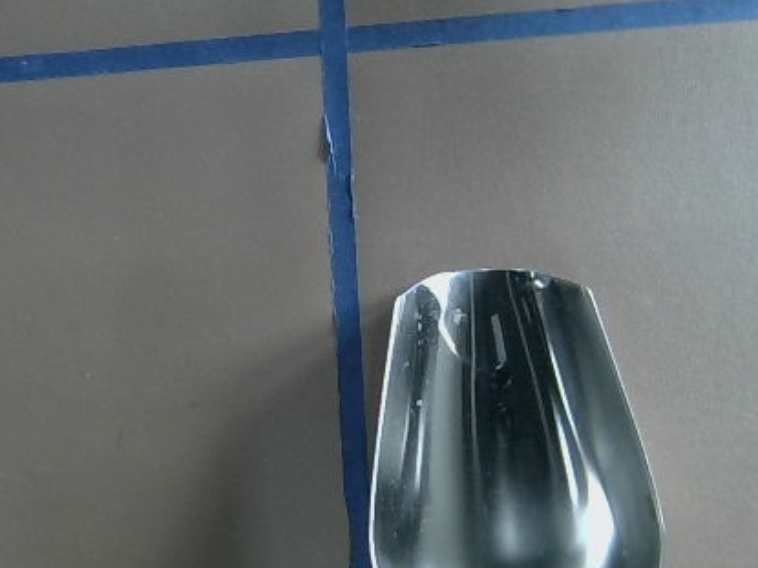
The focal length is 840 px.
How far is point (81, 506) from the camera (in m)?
0.34
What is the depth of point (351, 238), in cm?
32.5
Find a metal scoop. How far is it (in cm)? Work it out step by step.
Location: (514, 512)
Endpoints: (369, 544), (661, 563)
Size in the image = √((661 − 369)² + (563 − 544)²) = 293 px
Real size ≈ 9.6 cm
Depth = focal length × real size / size in the image = 840 × 9.6 / 293 = 27.5 cm
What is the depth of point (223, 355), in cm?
33.0
